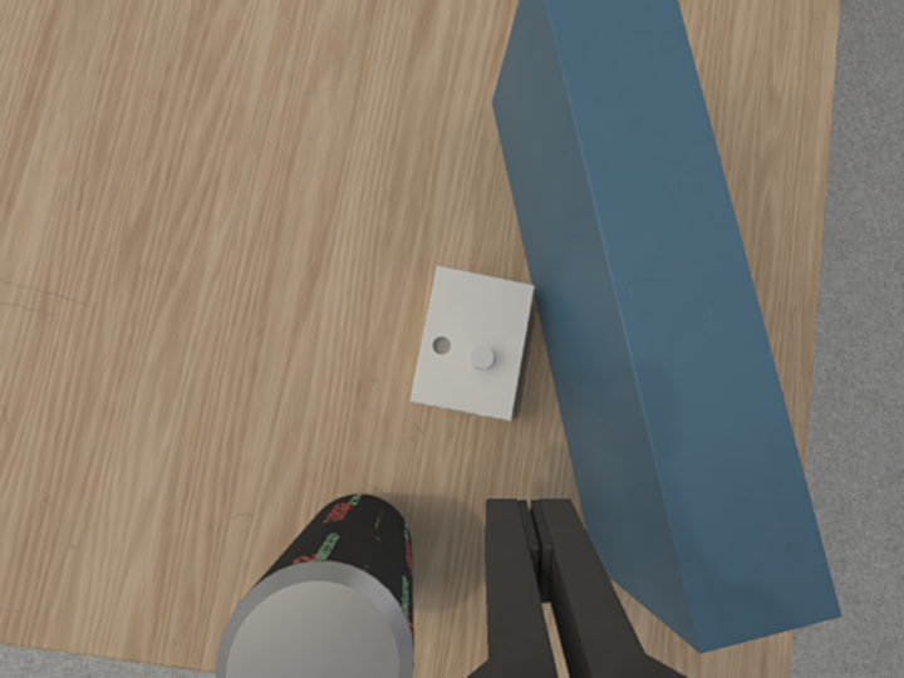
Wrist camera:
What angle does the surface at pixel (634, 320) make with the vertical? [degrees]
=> ~90 degrees
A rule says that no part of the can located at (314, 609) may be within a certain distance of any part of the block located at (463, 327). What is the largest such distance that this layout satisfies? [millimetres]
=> ~50 millimetres
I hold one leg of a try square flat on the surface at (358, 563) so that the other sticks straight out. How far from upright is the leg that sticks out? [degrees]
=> ~89 degrees
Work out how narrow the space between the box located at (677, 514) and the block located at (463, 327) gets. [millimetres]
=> ~6 millimetres
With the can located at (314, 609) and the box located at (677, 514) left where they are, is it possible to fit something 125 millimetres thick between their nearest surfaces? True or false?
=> false
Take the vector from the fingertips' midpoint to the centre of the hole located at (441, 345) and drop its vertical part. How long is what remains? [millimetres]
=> ~55 millimetres
